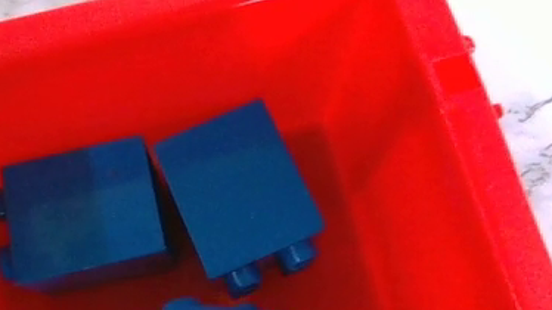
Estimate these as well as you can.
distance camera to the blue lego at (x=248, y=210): 14.4 centimeters
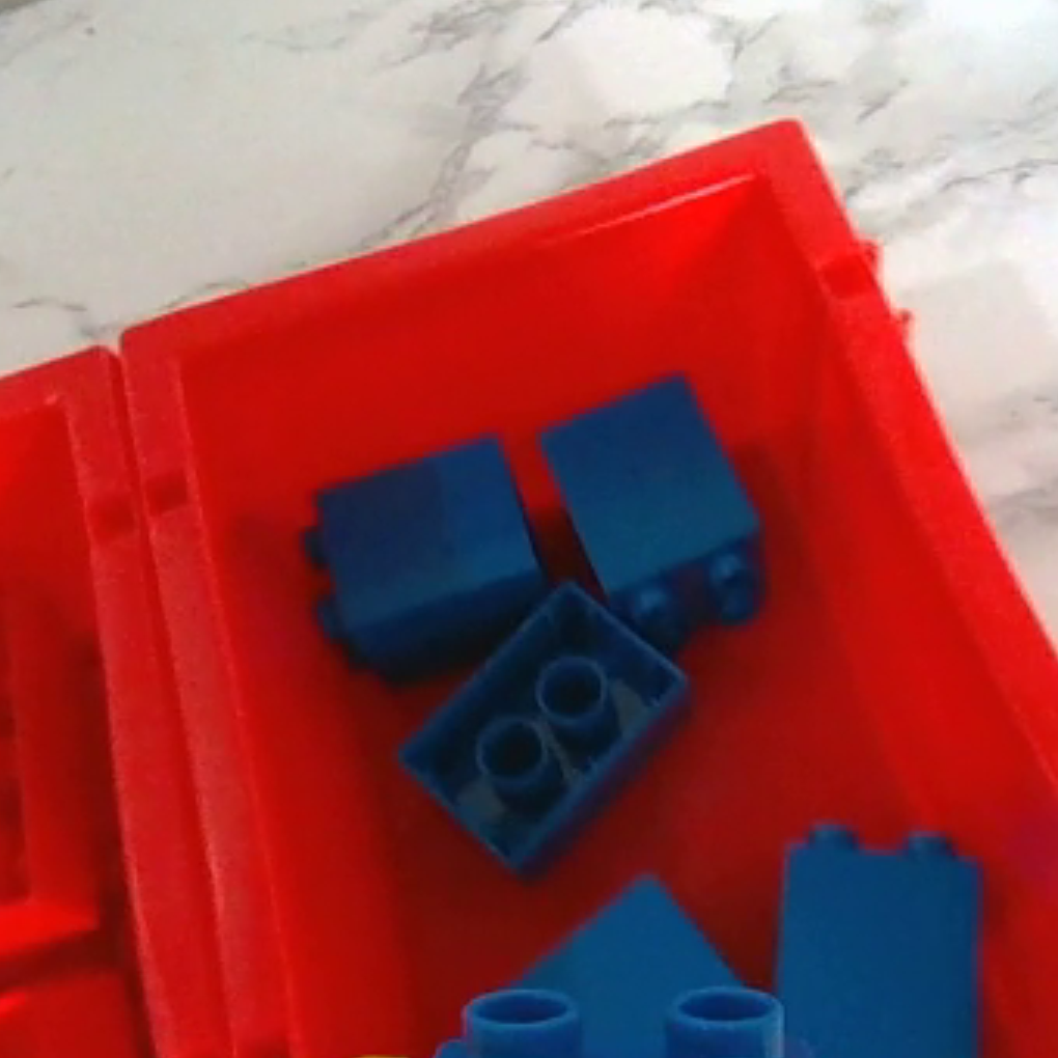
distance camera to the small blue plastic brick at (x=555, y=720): 22.5 centimeters
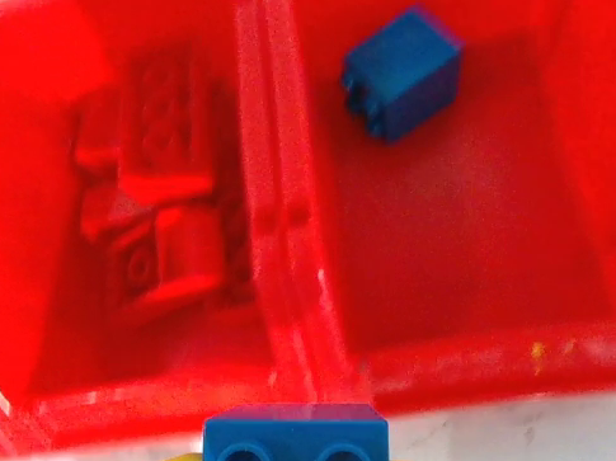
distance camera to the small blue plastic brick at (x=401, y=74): 19.9 centimeters
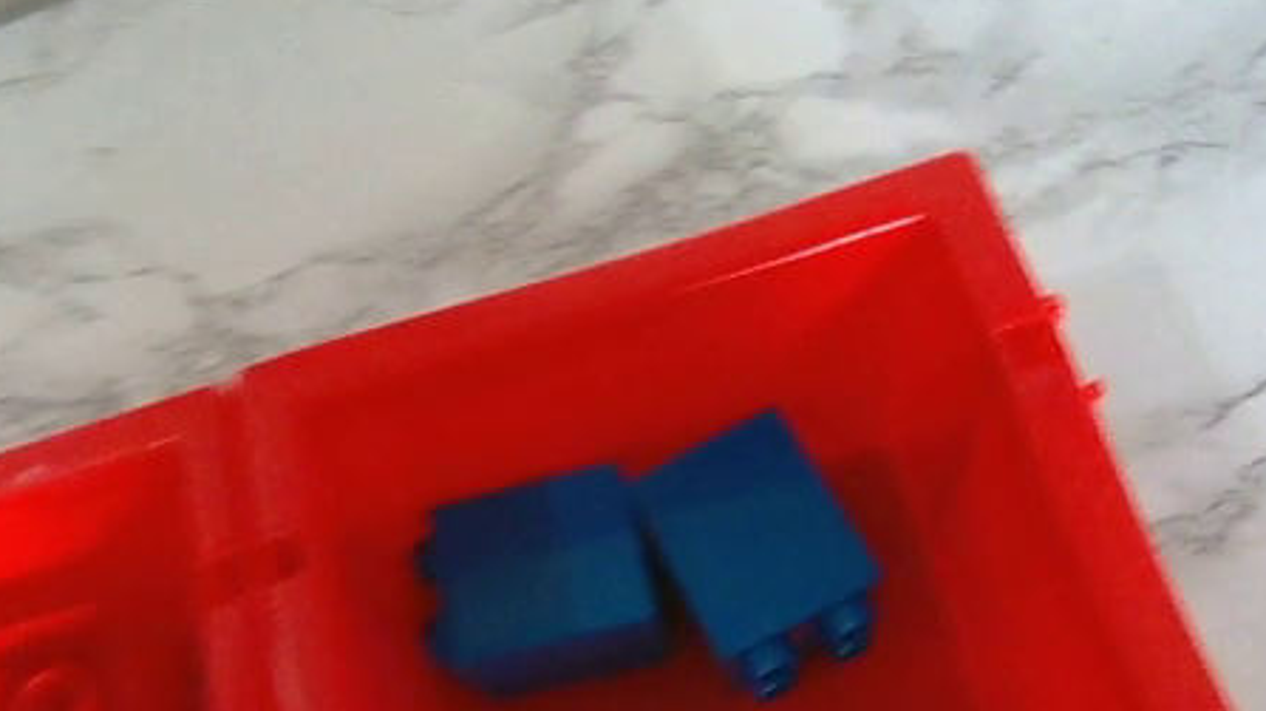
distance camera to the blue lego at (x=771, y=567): 19.5 centimeters
